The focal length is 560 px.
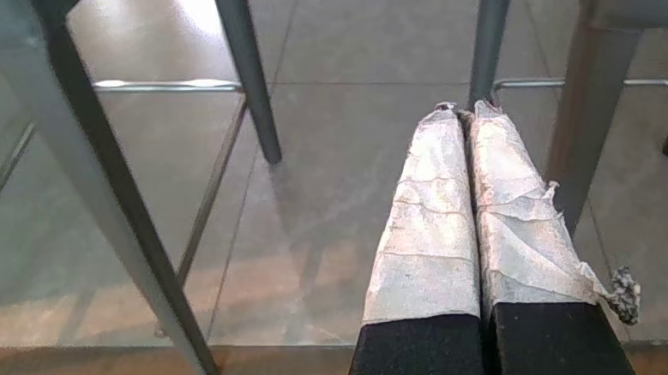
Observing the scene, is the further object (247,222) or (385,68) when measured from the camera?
(385,68)

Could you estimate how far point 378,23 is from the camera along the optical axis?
4.559ft

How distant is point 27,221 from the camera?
102.7cm

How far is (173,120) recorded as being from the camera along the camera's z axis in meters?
1.184

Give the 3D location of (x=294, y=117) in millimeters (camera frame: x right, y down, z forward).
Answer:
(-77, -146, 1166)

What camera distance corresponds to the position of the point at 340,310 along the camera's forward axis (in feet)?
2.797

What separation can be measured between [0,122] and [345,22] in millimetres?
773

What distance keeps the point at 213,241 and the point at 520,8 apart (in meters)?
1.000

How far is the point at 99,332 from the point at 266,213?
30.4 centimetres

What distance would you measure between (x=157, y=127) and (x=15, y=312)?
16.61 inches

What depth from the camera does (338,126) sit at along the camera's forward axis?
44.66 inches

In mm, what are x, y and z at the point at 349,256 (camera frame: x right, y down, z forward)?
(29, 111, 916)

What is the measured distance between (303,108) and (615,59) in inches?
32.76

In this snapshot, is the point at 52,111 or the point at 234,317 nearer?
the point at 52,111

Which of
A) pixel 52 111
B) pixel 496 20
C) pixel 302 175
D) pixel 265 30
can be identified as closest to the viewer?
pixel 52 111

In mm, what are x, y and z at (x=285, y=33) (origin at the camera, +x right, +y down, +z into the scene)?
(-114, -382, 1383)

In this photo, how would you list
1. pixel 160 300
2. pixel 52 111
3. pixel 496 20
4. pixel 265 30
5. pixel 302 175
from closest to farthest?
pixel 52 111, pixel 160 300, pixel 496 20, pixel 302 175, pixel 265 30

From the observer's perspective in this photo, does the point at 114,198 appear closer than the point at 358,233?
Yes

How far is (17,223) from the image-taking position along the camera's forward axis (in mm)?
1023

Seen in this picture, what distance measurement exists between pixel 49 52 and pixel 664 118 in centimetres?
110.0

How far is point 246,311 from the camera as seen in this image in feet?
2.847

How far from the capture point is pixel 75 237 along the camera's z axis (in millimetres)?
991

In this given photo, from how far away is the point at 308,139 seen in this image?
43.83 inches
